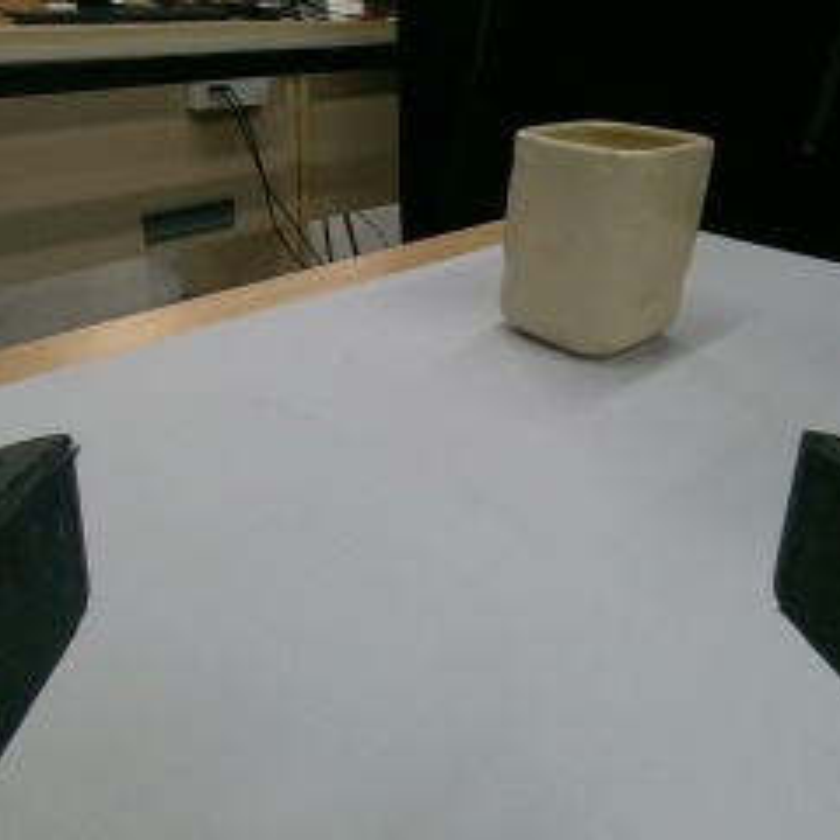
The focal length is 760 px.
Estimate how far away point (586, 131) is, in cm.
42.2
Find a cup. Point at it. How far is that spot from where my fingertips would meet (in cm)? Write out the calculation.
Where the fingertips would meet: at (412, 470), depth ≈ 11.4 cm
Cup: at (610, 236), depth ≈ 36.6 cm
Forward = object depth − fingertip depth = 36.6 − 11.4 = 25.2 cm
Right of the fingertips ≈ 11.7 cm
Down from the fingertips ≈ -9.7 cm
Straight-line distance = √(forward² + right² + down²) = √(25.2² + 11.7² + (-9.7)²) = 29.4 cm
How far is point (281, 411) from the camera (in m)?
0.357
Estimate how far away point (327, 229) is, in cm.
180.4
